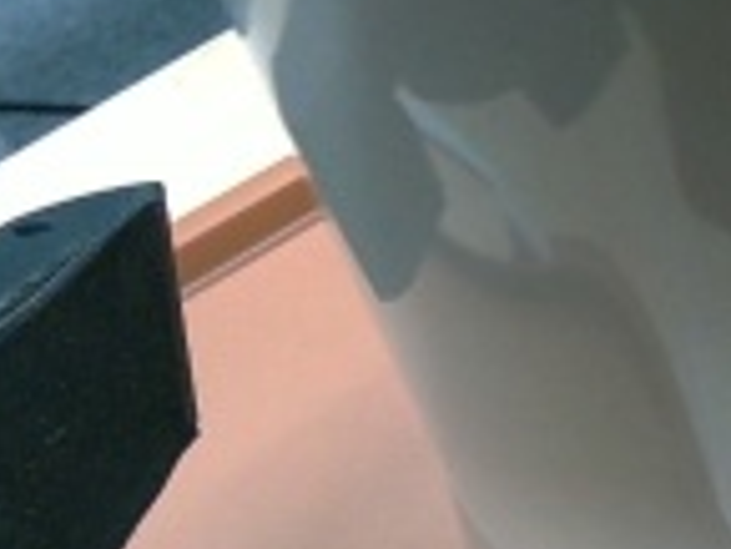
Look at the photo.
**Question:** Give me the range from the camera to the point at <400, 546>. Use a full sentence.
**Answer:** Seen from the camera, the point at <400, 546> lies at a depth of 178 millimeters.

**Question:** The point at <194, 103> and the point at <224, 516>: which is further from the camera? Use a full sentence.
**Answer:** Ranking the point at <194, 103> and the point at <224, 516> by depth, the farther comes out as the point at <194, 103>.

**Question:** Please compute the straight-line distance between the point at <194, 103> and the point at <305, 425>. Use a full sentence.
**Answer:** The point at <305, 425> lies at a distance from the point at <194, 103> of about 219 millimeters.

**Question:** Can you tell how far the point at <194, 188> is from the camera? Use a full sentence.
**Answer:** The camera is separated from the point at <194, 188> by 367 millimeters.

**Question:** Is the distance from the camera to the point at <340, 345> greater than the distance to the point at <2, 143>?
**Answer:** no

